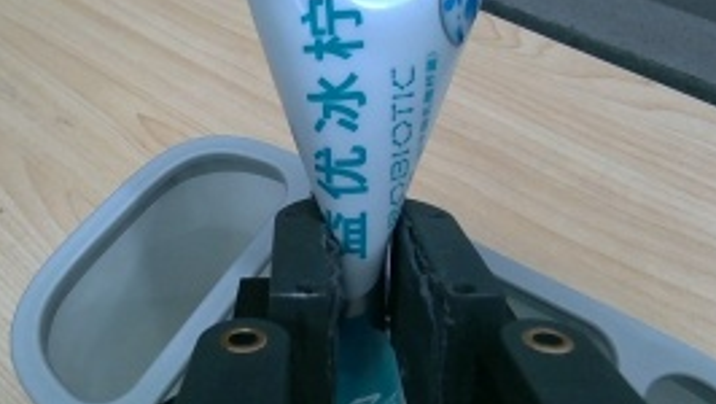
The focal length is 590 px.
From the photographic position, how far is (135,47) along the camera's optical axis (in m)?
0.32

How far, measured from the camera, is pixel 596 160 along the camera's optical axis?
0.30 metres

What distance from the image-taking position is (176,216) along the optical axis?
0.15 metres

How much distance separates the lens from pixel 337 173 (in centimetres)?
8.1

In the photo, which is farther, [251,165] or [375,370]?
[251,165]

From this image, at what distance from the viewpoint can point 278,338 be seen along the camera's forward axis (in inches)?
2.74

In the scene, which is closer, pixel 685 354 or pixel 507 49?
pixel 685 354

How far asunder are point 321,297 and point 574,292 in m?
0.07

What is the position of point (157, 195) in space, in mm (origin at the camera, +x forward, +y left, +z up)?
(140, 49, 2)

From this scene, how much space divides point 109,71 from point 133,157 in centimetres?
6.5

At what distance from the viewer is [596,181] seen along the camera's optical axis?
29.1 cm

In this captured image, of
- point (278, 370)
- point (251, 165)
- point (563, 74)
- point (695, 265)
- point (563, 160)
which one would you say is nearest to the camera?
point (278, 370)

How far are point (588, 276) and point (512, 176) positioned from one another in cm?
5.8

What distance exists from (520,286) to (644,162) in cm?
20.7

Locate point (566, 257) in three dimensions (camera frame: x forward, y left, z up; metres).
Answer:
(0.266, -0.091, -0.024)

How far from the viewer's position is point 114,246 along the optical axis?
0.444ft

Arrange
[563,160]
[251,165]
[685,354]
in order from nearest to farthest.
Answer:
[685,354], [251,165], [563,160]

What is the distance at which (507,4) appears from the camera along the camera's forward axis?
131.8cm

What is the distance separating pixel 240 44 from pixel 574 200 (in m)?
0.20

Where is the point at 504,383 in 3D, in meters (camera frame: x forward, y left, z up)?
(0.068, -0.017, -0.021)

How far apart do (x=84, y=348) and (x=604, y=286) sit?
0.692 feet

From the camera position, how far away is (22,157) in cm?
27.4

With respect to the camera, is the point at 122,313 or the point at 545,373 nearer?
the point at 545,373
